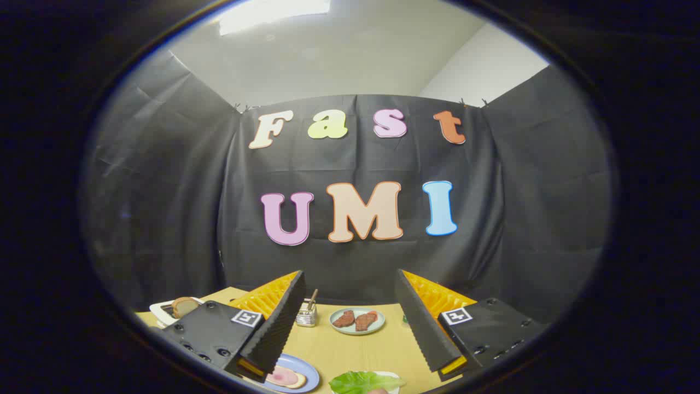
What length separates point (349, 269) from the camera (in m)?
0.786

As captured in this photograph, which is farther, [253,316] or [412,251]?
[412,251]

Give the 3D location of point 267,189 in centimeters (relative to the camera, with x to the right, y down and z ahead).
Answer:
(-45.6, -8.9, 85.1)

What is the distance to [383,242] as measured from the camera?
0.787 meters

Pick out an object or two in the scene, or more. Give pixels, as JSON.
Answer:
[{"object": "leafy greens", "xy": [363, 381]}, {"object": "blue plate", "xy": [313, 377]}, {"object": "brown bread slice", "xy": [185, 306]}, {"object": "wooden table", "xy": [353, 349]}, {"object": "pink ham slice", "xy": [281, 375]}, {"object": "white toaster", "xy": [158, 311]}]

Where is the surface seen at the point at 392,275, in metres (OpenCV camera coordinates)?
(0.174, 0.381, 0.763)

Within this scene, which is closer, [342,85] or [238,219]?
[238,219]

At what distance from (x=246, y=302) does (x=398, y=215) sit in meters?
0.766

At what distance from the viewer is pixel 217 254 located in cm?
77.7

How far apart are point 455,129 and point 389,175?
55.1 centimetres

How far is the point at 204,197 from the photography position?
73.5 cm

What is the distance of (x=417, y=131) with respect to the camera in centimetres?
84.6

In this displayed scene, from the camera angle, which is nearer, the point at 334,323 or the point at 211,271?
the point at 334,323

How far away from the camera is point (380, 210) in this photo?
0.798m

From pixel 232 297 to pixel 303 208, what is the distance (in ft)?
2.049

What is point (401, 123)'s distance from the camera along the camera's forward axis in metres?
0.860

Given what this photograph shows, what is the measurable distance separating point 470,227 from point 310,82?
2.178 meters

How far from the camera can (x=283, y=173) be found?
85.4cm
